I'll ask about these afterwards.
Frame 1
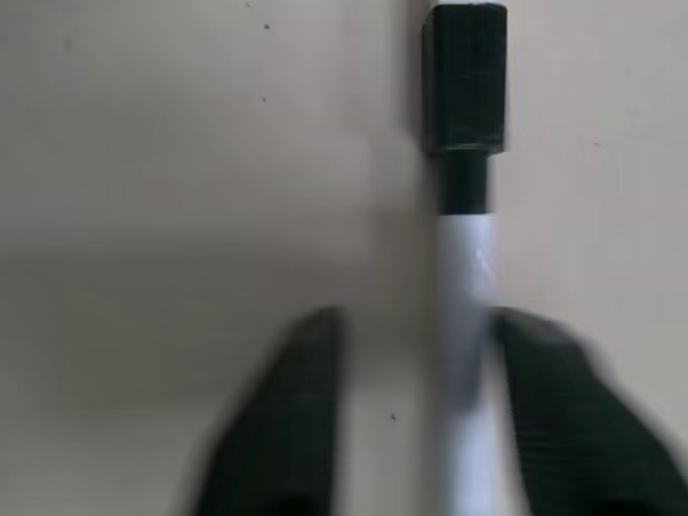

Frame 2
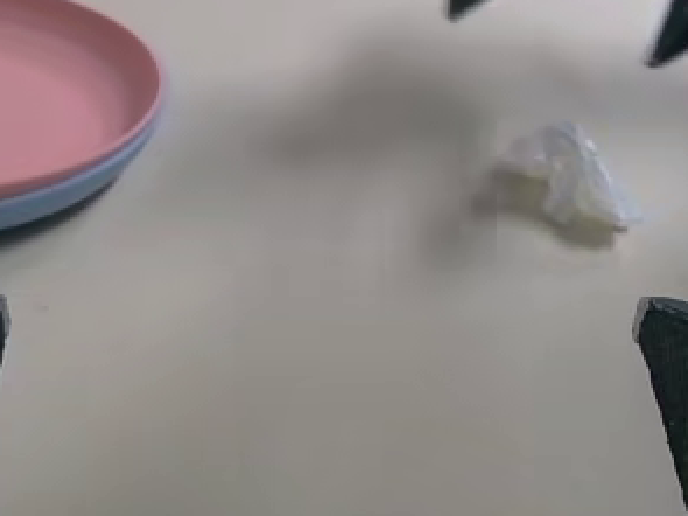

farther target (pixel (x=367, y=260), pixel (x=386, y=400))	Pixel (x=367, y=260)
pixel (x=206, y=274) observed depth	32 cm
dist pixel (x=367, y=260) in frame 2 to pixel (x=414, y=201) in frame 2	5 cm
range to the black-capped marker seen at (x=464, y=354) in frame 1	10 cm
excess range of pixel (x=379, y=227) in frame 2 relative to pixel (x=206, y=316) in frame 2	5 cm
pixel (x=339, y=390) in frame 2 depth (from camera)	28 cm
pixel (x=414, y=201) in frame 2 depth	37 cm
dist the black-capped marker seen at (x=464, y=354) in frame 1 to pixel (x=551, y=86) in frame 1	5 cm
